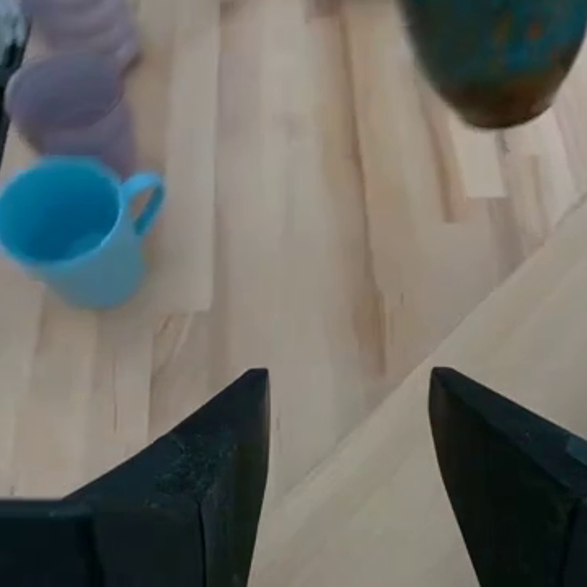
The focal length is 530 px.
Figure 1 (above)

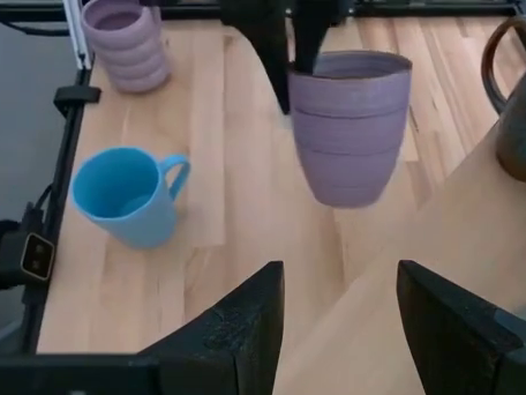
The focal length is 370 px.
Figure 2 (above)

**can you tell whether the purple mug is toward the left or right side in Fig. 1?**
left

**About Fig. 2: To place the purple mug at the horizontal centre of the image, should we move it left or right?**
left

